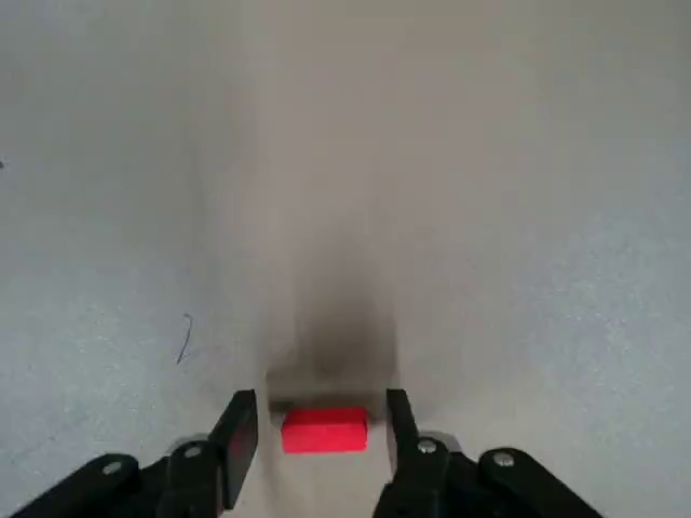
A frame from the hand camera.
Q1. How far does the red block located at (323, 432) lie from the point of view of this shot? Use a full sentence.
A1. Seen from the camera, the red block located at (323, 432) lies at a depth of 0.15 metres.

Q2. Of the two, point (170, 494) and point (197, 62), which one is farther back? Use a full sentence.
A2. Of point (170, 494) and point (197, 62), the one sitting further away is point (197, 62).

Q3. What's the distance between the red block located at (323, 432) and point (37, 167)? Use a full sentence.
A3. Going straight from the red block located at (323, 432) to point (37, 167) covers 0.15 metres.

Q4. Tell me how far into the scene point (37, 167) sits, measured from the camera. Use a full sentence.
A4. Measured from the camera, point (37, 167) is 0.16 metres away.

